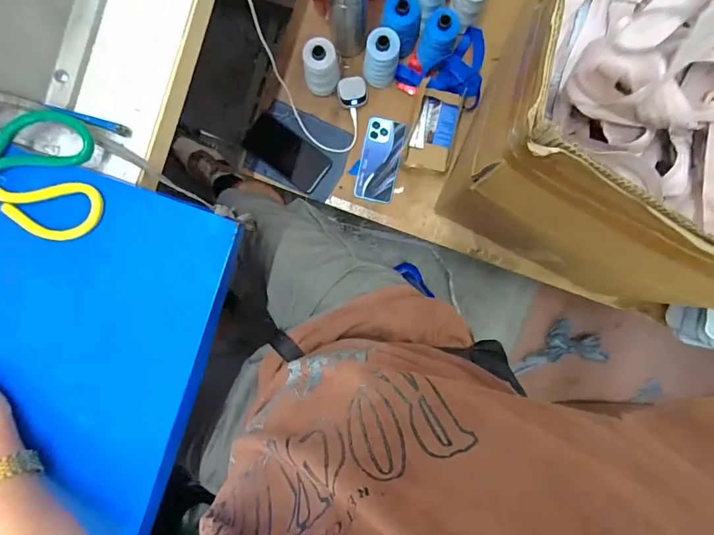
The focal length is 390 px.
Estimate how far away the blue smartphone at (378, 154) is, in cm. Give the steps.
Edge pixels: (390, 119), (370, 201)
Real size parallel to the image plane ≈ 17.1 cm
Apparent size = sqrt((390 - 370)^2 + (201 - 119)^2) = 84 px
Distance from the camera = focal length * real size / apparent size = 390 * 17.1 / 84 = 79.4 cm
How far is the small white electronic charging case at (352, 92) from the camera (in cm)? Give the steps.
Edge pixels: (351, 76), (351, 107)
Real size parallel to the image plane ≈ 6.2 cm
Apparent size = 107 - 76 = 31 px
Distance from the camera = focal length * real size / apparent size = 390 * 6.2 / 31 = 78.0 cm
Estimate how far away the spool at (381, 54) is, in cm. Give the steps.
Edge pixels: (385, 27), (377, 88)
Real size parallel to the image plane ≈ 11.7 cm
Apparent size = sqrt((385 - 377)^2 + (88 - 27)^2) = 62 px
Distance from the camera = focal length * real size / apparent size = 390 * 11.7 / 62 = 73.6 cm
